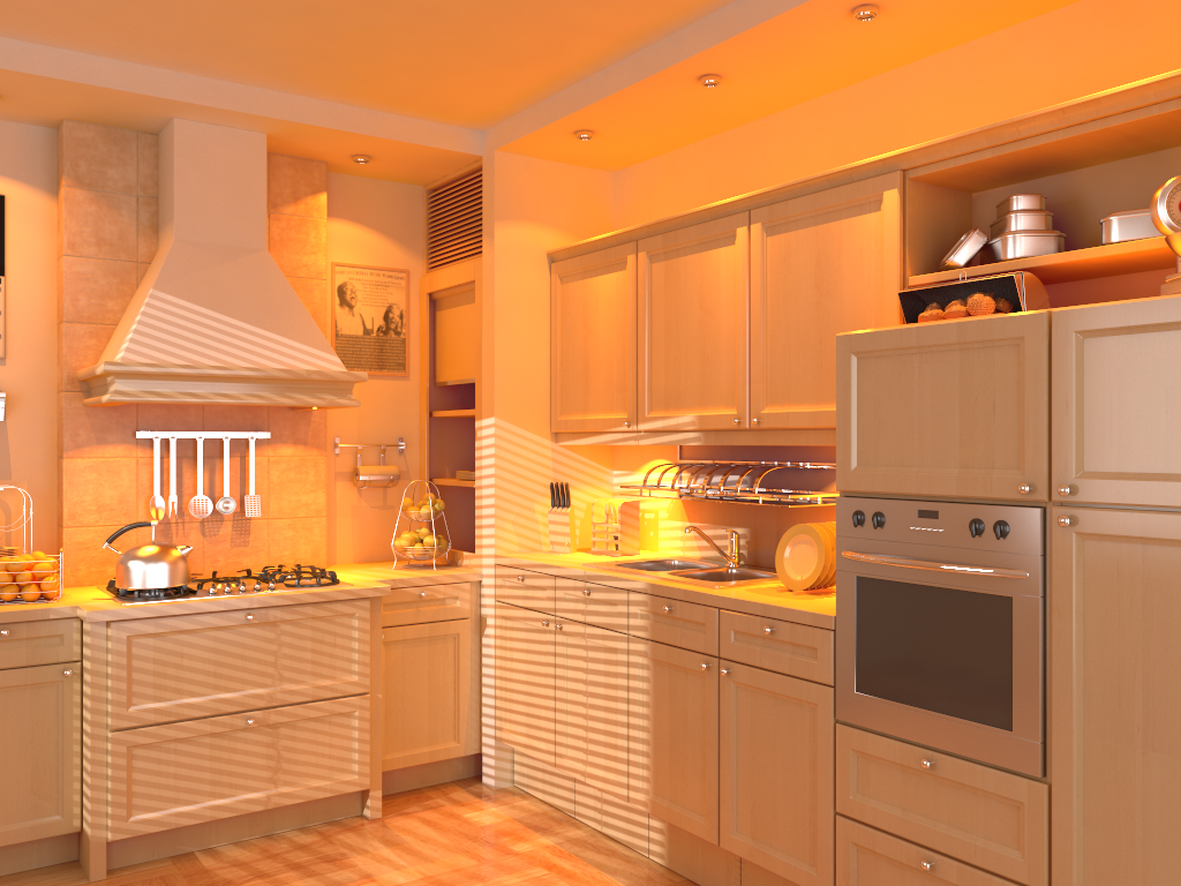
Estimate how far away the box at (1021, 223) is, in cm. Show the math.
Edges: (990, 228), (1052, 217)
Real size ~ 17.1 cm
Size in pixels = sqrt((1052 - 990)**2 + (228 - 217)**2) = 63 px
Focal length ~ 1020 px
Distance = focal length * real size / size in pixels = 1020 * 17.1 / 63 = 276.9 cm
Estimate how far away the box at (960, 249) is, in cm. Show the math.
Edges: (979, 228), (943, 270)
Real size ~ 15.0 cm
Size in pixels = sqrt((979 - 943)**2 + (270 - 228)**2) = 55 px
Distance = focal length * real size / size in pixels = 1020 * 15.0 / 55 = 278.2 cm
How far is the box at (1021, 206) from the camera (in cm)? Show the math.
Edges: (996, 208), (1045, 200)
Real size ~ 13.5 cm
Size in pixels = sqrt((1045 - 996)**2 + (208 - 200)**2) = 50 px
Distance = focal length * real size / size in pixels = 1020 * 13.5 / 50 = 275.4 cm
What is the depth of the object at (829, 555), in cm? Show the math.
Edges: (821, 522), (822, 588)
Real size ~ 19.9 cm
Size in pixels = sqrt((822 - 821)**2 + (588 - 522)**2) = 66 px
Distance = focal length * real size / size in pixels = 1020 * 19.9 / 66 = 307.5 cm
